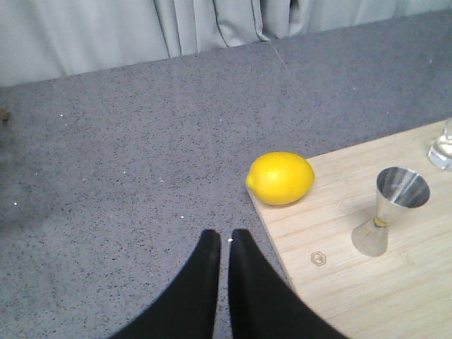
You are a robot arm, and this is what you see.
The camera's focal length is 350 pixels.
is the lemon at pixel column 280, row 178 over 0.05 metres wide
Yes
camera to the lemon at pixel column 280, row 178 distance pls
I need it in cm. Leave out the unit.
40.5
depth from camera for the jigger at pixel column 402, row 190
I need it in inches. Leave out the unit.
13.8
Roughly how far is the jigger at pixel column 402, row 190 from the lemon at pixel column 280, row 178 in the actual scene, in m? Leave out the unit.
0.126
